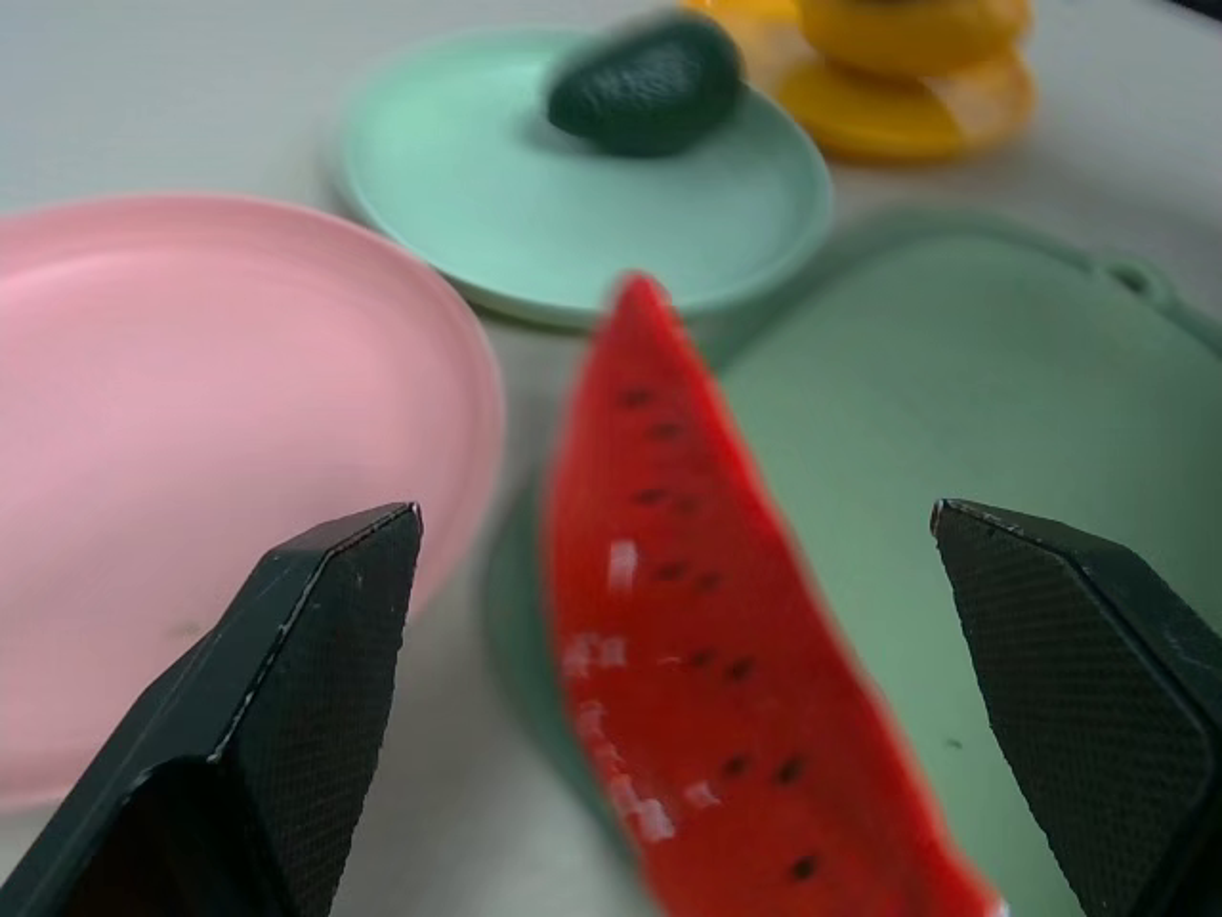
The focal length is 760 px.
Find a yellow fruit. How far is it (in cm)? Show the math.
Position in the image: (913, 29)
Edge pixels: (806, 39), (1016, 39)
Span in pixels = 1016 - 806 = 210 px
True span: about 10.3 cm
Distance from the camera = focal length * true span / span in pixels = 760 * 10.3 / 210 = 37.3 cm
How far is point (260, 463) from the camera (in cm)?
21.2
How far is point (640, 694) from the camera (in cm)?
15.4
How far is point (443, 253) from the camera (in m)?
0.26
